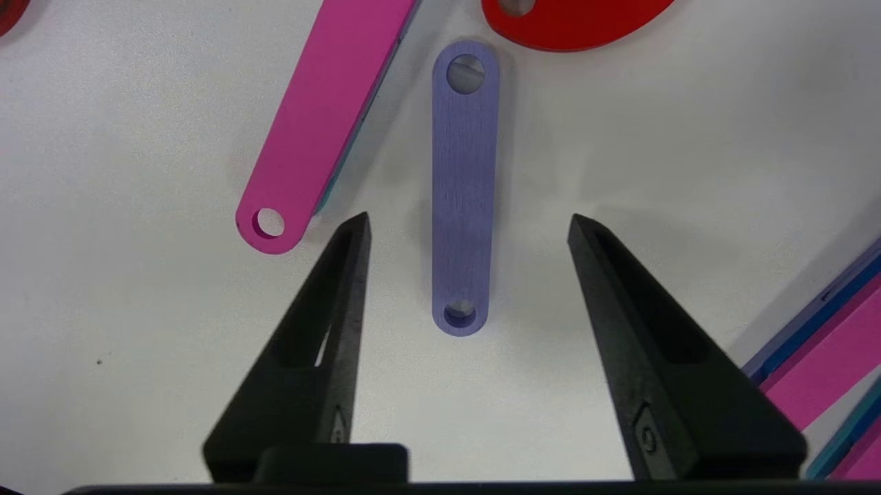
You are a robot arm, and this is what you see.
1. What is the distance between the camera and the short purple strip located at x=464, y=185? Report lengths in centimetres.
13.0 cm.
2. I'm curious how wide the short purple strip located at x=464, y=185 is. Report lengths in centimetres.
1.9 cm.
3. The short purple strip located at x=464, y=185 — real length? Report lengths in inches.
3.5 in.
